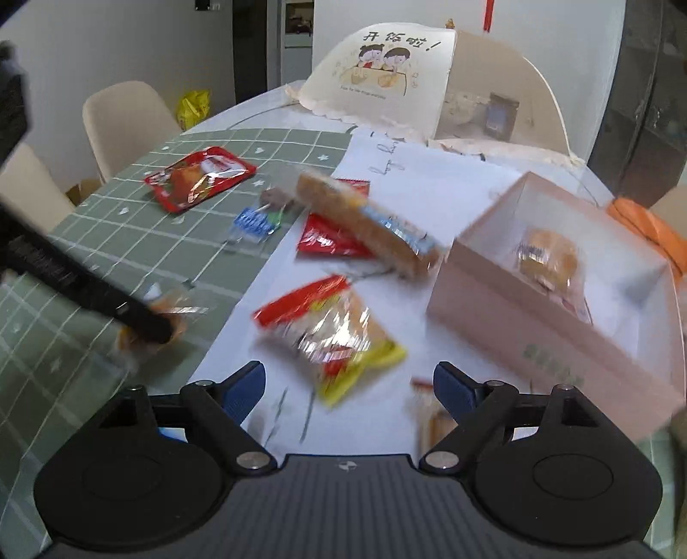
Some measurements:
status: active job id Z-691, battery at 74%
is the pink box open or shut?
open
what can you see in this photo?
there are several packaged snacks, a pink box, a green checked table covering, white paper, chairs and parts of a black gripper.
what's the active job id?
the active job id is Z-691.
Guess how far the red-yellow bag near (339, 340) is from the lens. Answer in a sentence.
From where the picture was taken, the red-yellow bag near (339, 340) is about 186 millimetres away.
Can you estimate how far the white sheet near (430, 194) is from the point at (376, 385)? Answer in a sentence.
The distance from the point at (376, 385) to the white sheet near (430, 194) is 253 millimetres.
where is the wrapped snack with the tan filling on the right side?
in the pink box
